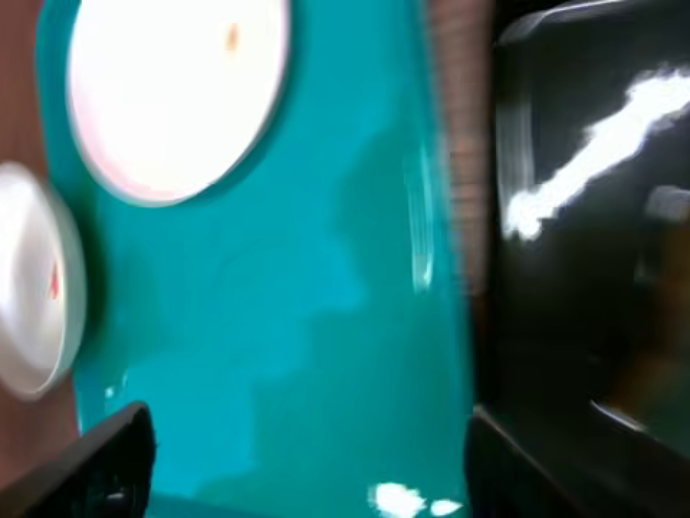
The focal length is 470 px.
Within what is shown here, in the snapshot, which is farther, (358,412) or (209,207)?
(209,207)

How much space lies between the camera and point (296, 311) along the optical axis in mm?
283

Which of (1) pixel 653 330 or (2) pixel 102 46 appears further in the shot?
(2) pixel 102 46

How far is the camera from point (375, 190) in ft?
0.848

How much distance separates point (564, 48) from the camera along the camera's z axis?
21.7 centimetres

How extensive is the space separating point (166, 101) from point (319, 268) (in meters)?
0.164

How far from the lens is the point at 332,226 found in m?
0.270

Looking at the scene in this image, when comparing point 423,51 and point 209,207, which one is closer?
point 423,51

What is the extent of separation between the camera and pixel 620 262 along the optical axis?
213 mm

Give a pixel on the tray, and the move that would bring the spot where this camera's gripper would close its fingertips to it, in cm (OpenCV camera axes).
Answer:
(282,288), offset (-3.1, -1.6, 19.2)

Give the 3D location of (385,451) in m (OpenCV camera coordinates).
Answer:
(0.022, 0.108, 0.264)

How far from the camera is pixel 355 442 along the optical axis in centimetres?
27.2

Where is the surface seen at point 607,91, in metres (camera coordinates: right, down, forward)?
(0.114, -0.073, 0.212)

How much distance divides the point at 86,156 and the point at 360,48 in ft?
0.723

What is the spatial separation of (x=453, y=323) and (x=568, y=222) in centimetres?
7.2

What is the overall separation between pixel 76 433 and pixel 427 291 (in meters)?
0.333

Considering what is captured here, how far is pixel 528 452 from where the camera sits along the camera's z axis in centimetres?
7.3

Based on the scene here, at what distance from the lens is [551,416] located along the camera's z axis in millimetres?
228
